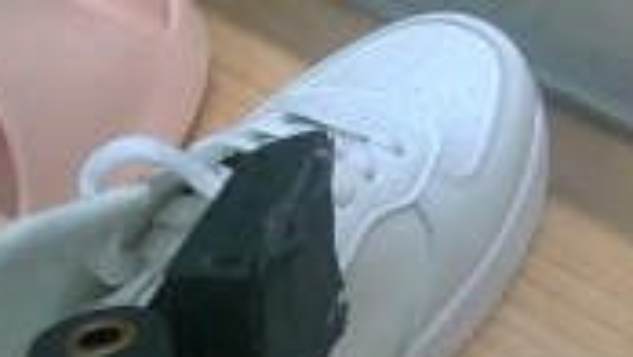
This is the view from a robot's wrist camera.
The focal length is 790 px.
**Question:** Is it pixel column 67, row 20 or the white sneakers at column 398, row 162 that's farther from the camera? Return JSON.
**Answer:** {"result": "pixel column 67, row 20"}

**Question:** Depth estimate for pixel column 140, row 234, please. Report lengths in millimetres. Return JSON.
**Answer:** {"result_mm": 214}

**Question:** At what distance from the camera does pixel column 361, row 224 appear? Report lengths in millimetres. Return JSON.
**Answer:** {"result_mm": 204}

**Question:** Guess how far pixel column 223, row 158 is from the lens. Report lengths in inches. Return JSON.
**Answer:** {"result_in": 8.5}

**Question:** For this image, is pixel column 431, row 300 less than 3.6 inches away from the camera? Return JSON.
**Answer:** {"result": false}

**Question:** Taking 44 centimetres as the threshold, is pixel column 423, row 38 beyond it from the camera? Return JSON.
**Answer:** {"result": false}

